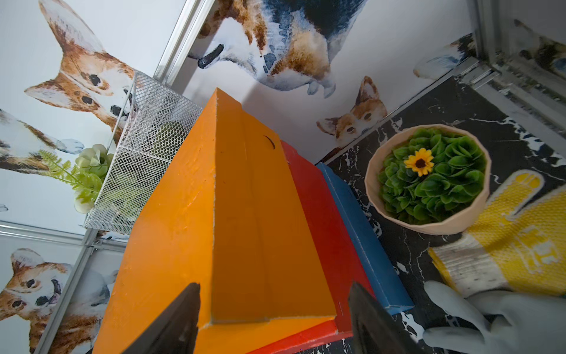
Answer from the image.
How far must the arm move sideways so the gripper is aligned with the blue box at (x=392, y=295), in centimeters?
For the blue box at (x=392, y=295): 15.7 centimeters to the right.
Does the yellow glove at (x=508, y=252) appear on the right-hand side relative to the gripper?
Yes
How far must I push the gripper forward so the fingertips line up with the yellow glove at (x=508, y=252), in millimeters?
That'd be 123 millimeters.
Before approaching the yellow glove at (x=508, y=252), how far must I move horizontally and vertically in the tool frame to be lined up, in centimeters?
The alignment correction needed for the yellow glove at (x=508, y=252) in the gripper frame is 29.0 centimeters to the right and 9.8 centimeters down.
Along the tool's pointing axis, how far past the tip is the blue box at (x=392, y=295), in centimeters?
The blue box at (x=392, y=295) is 11.2 centimeters ahead.
